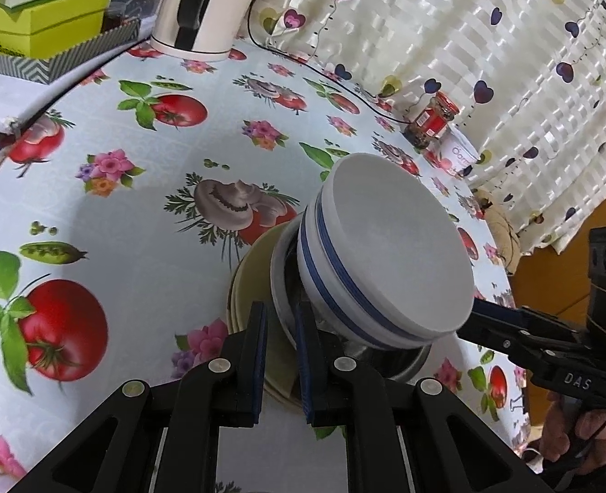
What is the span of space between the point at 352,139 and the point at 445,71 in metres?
0.378

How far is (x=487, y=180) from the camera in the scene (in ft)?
2.474

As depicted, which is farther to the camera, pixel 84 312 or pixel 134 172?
pixel 134 172

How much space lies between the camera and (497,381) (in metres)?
0.300

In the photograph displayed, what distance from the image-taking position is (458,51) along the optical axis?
18.29 inches

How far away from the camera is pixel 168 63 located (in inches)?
12.07

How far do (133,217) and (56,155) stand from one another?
106 mm

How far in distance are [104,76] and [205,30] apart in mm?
166

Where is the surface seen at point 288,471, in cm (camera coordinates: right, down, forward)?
(-0.6, 15.0, 14.3)

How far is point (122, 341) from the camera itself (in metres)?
0.139

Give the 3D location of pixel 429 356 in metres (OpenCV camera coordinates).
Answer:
(0.133, 0.114, 0.257)

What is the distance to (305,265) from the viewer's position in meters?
0.126

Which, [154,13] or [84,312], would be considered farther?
[154,13]

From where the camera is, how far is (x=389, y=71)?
0.560 m

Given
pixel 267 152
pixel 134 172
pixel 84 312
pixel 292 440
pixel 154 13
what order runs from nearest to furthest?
pixel 84 312 → pixel 292 440 → pixel 134 172 → pixel 267 152 → pixel 154 13

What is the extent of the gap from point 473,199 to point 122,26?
789mm

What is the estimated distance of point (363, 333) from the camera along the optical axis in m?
0.121
